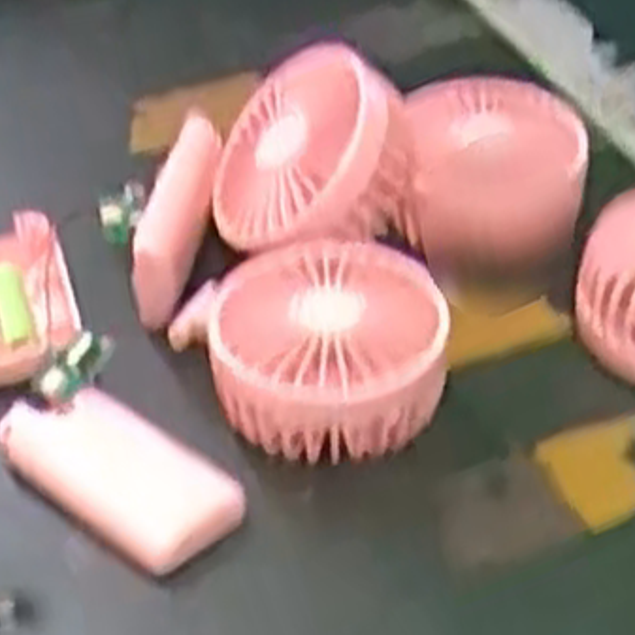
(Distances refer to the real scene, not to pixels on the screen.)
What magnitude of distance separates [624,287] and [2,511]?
249 millimetres

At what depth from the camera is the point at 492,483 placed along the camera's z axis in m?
0.525

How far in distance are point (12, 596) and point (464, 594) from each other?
151 millimetres

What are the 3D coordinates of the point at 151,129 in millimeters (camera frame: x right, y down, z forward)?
(-79, -90, 728)

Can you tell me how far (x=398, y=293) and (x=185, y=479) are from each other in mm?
109

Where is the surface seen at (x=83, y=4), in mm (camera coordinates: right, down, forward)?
(-130, -173, 856)

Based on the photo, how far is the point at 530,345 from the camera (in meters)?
0.603

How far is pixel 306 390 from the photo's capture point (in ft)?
1.677

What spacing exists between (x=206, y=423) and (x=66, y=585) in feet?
0.351

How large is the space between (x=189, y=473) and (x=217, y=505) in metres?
0.016

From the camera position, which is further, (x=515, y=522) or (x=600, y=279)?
(x=600, y=279)

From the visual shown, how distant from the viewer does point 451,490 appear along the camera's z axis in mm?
519

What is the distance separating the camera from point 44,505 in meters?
0.529

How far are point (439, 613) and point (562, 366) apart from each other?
152mm

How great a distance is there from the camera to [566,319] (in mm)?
608

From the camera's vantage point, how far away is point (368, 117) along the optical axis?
1.973 feet

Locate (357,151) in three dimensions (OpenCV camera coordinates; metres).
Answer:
(0.016, -0.064, 0.583)

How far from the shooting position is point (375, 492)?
0.532m

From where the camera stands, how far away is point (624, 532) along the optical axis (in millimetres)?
503
